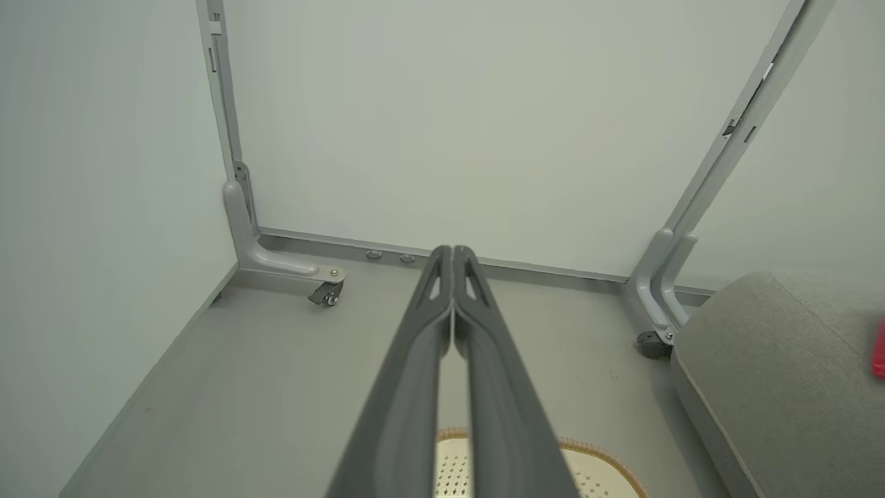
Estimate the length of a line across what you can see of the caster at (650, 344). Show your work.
Physical size ≈ 6.7 cm
Edge pixels: (639, 334), (664, 356)
Apparent size = √((664 - 639)² + (356 - 334)²) = 33 px
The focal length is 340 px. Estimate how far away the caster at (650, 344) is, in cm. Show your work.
Distance = focal length · physical size / apparent size = 340 · 6.7 / 33 = 69.0 cm
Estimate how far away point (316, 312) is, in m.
0.687
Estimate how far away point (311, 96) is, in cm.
59.9
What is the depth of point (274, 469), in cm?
45.6
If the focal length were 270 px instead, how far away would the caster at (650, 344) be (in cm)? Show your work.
Distance = focal length · physical size / apparent size = 270 · 6.7 / 33 = 54.8 cm
